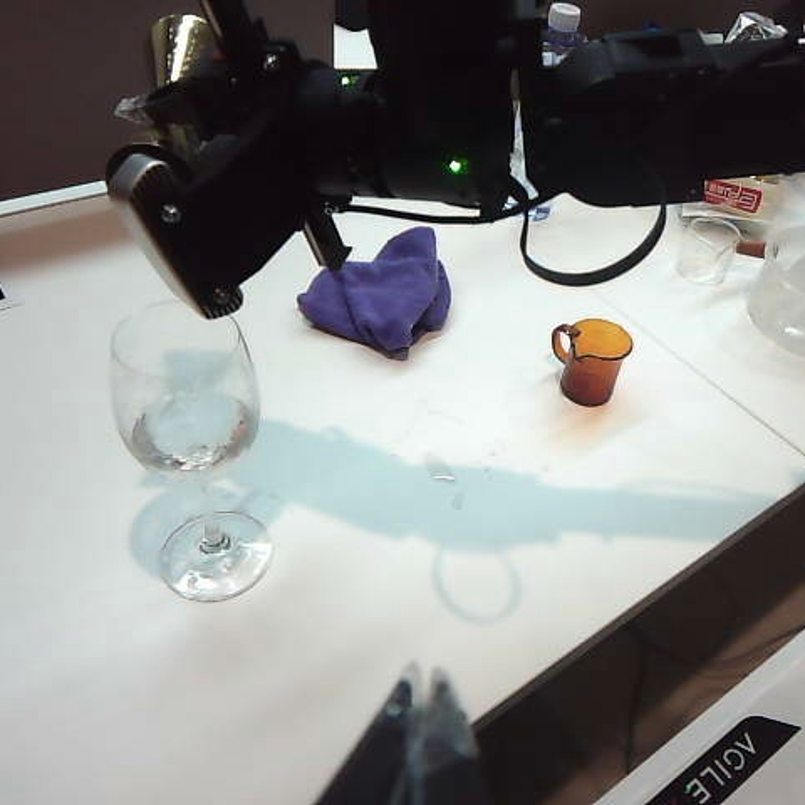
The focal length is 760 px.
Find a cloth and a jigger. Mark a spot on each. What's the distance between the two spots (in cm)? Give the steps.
Cloth: at (381, 290), depth ≈ 73.6 cm
Jigger: at (181, 51), depth ≈ 35.6 cm
Offset across the image ≈ 6.5 cm
Depth offset = 73.6 - 35.6 = 38.0 cm
Straight-line distance = √(offset across the image² + depth offset²) = √(6.5² + 38.0²) = 38.6 cm
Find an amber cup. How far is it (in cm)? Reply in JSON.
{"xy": [596, 361], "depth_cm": 66.8}
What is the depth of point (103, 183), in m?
0.868
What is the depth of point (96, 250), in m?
0.781
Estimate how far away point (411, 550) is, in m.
0.574
